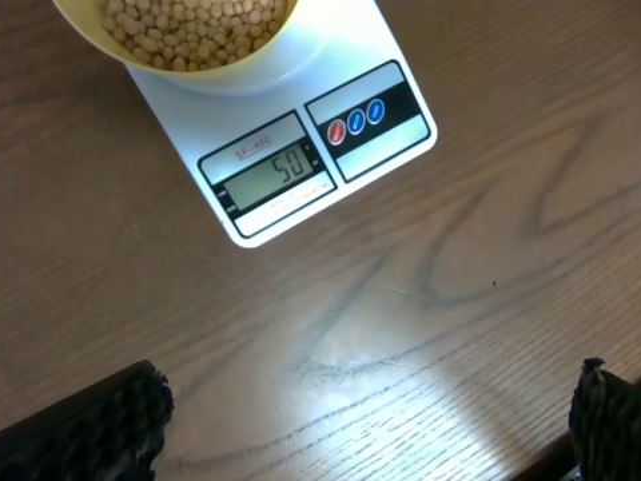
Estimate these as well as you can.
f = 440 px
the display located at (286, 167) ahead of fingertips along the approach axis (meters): 0.191
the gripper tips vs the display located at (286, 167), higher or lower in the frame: lower
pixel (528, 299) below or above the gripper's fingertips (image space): above
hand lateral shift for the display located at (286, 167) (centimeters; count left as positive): +5.5
